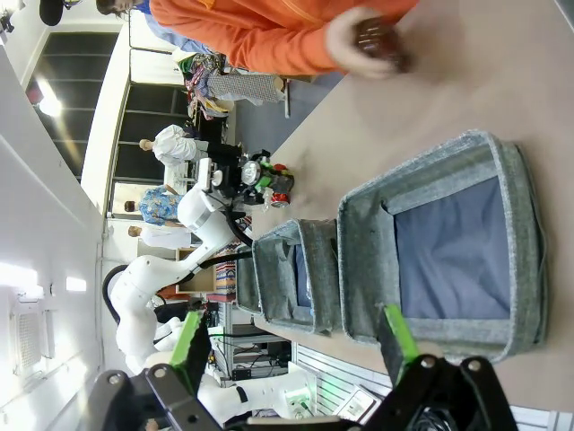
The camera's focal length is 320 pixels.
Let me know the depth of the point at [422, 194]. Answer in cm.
42.5 cm
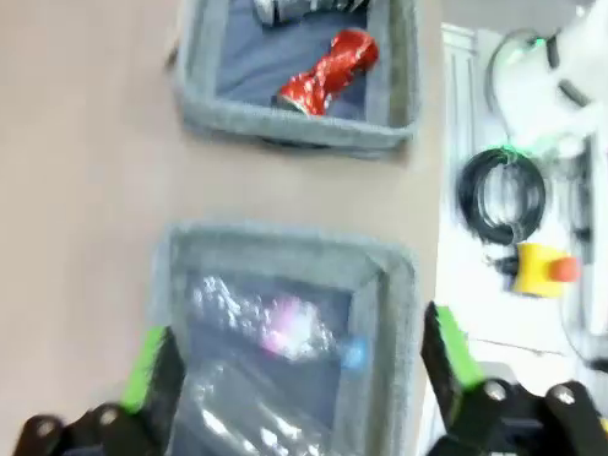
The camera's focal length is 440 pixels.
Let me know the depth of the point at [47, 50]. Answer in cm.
40.9 cm
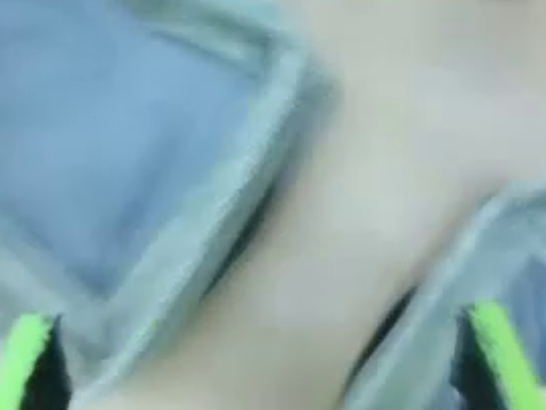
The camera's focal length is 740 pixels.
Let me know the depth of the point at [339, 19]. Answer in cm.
41.0 cm
